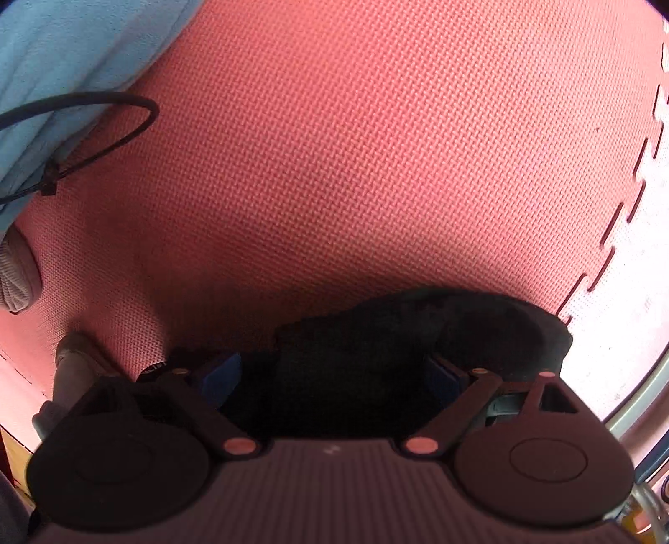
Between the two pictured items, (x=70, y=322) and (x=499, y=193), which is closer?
(x=499, y=193)

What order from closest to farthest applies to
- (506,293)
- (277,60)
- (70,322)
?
(277,60)
(506,293)
(70,322)

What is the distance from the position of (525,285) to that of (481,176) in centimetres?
8.9

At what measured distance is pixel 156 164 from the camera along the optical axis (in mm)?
170

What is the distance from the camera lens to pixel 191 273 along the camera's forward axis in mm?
205

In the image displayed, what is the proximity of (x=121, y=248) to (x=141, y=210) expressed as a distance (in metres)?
0.039

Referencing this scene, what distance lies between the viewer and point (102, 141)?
0.522 ft

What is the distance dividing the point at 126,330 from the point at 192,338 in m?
0.071

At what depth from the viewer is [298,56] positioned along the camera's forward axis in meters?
0.136

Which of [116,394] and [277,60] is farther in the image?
[277,60]

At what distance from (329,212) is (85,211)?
19.2 centimetres

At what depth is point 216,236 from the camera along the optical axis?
19.1 cm

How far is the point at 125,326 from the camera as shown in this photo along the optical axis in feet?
0.763

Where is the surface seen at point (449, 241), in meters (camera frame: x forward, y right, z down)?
(0.187, 0.073, -0.026)

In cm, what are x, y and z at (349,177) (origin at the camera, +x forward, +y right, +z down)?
(17.3, 1.0, -6.0)

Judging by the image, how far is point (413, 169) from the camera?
16.9cm

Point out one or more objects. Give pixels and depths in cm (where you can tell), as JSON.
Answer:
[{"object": "black garment", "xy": [418, 335]}, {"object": "pink foam mat", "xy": [356, 168], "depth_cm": 17.0}]

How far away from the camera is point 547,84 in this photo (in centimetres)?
13.3
